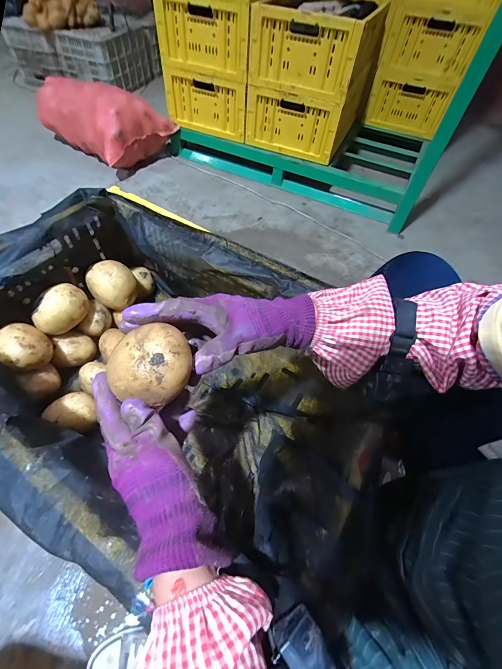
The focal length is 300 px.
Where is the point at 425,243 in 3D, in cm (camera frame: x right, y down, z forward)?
(77.4, -40.3, 132.6)

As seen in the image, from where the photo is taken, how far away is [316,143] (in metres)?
1.34

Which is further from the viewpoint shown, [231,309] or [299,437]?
[299,437]

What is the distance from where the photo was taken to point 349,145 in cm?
158.9

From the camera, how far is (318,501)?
11.18 inches

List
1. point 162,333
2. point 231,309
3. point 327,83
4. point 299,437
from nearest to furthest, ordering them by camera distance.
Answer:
point 162,333 < point 231,309 < point 299,437 < point 327,83

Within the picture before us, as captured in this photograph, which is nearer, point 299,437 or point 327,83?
point 299,437

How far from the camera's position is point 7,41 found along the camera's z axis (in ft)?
5.83

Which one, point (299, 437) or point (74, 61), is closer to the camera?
point (299, 437)

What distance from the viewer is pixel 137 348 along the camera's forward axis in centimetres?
24.8

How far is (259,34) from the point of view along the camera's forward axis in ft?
3.52

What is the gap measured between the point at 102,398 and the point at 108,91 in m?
1.49

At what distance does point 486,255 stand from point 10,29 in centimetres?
295.4

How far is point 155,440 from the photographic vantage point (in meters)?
0.24

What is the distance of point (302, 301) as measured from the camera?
32.1cm

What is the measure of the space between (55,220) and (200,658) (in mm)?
559

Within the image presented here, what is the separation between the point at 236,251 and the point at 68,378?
392mm

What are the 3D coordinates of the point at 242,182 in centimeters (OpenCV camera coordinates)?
(-4.1, -75.1, 147.4)

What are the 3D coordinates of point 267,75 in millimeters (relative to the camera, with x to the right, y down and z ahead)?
(65, -1024, 1177)

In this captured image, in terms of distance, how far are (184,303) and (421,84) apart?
259.8 cm

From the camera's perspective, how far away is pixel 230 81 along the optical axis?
4.062 ft

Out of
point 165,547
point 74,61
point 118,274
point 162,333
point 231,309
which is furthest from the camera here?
point 74,61

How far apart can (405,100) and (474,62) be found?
100.2cm
